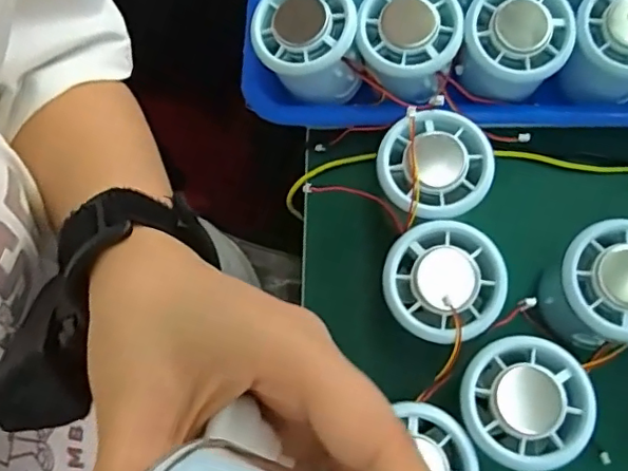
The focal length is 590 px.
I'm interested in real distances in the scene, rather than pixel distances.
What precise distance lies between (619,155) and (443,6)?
137 mm

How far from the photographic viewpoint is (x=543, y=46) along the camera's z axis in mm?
298

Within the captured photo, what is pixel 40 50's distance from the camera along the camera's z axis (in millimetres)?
301

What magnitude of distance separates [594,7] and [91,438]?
14.17 inches

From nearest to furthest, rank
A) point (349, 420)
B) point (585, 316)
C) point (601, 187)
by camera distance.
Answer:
point (349, 420), point (585, 316), point (601, 187)

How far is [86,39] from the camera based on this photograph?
32.1 cm

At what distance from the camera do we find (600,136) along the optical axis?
0.342 metres

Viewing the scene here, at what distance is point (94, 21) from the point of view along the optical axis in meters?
0.326

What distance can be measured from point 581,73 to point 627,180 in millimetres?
69

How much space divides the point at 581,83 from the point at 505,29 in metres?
0.065

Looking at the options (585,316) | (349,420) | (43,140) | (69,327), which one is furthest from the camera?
(43,140)

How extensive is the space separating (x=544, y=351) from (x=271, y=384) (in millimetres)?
156

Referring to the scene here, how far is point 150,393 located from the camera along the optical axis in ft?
0.537

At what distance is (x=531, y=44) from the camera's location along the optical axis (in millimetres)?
297

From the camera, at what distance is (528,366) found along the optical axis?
0.257 m

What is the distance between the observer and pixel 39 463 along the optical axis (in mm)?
299

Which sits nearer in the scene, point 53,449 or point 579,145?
point 53,449

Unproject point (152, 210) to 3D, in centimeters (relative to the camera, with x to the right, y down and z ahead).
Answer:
(-5.9, -0.9, 22.3)

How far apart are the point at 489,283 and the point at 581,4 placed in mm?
162

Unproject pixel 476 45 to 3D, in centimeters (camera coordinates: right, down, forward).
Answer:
(8.6, -9.9, 30.5)

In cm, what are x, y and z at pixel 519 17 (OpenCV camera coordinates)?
(10.7, -11.2, 29.9)

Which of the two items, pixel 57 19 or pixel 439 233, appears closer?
pixel 439 233

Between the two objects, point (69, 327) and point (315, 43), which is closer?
point (69, 327)
